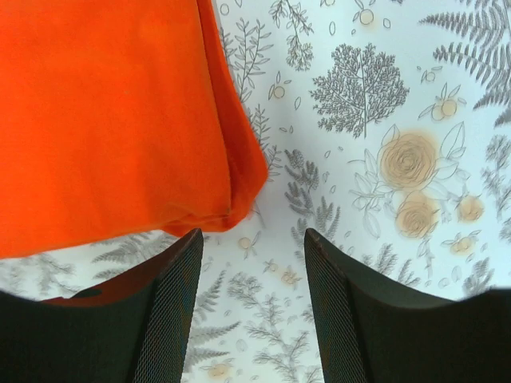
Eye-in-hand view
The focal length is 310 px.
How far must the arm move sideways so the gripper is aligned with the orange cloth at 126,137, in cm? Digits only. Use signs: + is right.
-7.8
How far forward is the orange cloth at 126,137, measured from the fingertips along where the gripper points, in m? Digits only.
0.069
